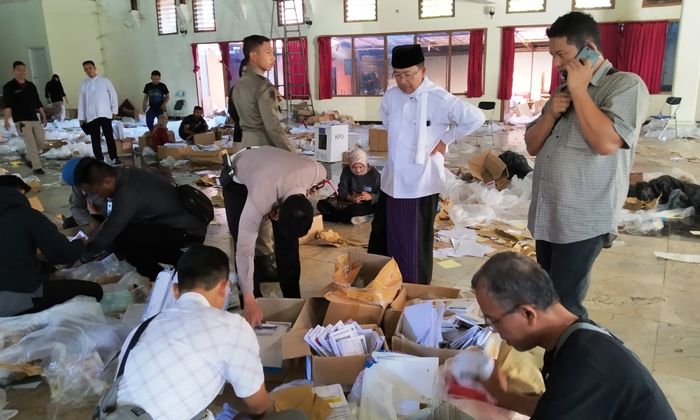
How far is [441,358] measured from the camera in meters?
2.04

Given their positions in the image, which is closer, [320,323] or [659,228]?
[320,323]

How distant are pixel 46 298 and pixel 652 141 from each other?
10589 millimetres

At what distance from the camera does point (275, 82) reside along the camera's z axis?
15.2 m

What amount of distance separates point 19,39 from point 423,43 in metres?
13.0

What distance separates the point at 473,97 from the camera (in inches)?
529

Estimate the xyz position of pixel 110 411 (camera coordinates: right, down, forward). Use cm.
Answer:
(-69, 58, 142)

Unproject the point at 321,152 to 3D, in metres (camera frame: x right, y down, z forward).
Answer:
(-0.47, -0.97, 8.25)

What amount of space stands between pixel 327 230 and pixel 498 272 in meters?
3.17

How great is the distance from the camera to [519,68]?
1836 centimetres

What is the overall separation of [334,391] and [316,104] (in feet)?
44.8

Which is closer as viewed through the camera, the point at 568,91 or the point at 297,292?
the point at 568,91

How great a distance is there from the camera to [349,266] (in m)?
2.72

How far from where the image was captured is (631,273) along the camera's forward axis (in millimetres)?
3393

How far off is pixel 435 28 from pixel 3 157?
33.9 feet

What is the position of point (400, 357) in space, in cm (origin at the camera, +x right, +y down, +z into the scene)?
(20, 57, 191)

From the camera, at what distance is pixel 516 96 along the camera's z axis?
1816 cm

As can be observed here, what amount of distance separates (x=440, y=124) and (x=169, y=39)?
52.2 ft

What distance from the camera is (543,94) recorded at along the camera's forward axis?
697 inches

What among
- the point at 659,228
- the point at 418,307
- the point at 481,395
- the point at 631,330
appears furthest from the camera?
the point at 659,228

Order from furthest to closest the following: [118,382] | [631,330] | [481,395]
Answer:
[631,330] > [481,395] > [118,382]

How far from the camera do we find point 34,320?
2.38m

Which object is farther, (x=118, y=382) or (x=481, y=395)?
(x=481, y=395)
